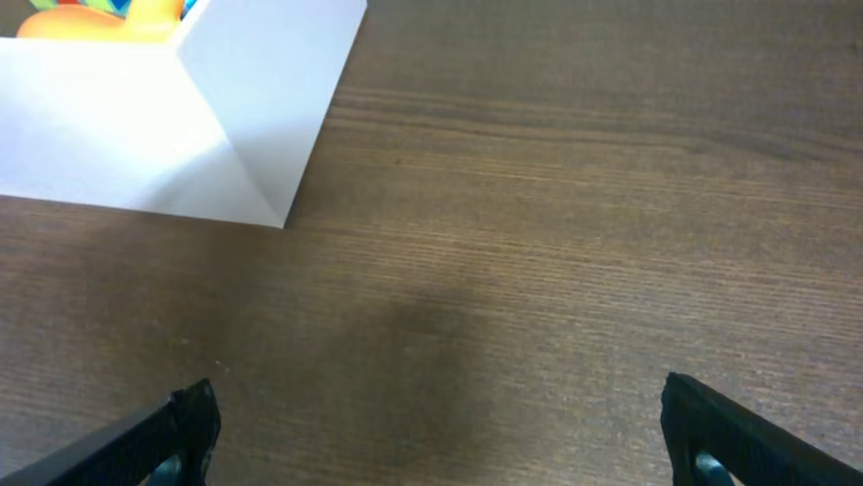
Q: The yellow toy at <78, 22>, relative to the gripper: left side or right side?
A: Left
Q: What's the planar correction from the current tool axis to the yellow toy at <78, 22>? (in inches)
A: Left: 6.8 inches, up: 3.2 inches
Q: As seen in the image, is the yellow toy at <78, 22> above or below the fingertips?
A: Above
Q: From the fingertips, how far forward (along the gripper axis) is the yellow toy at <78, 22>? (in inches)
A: Approximately 6.5 inches
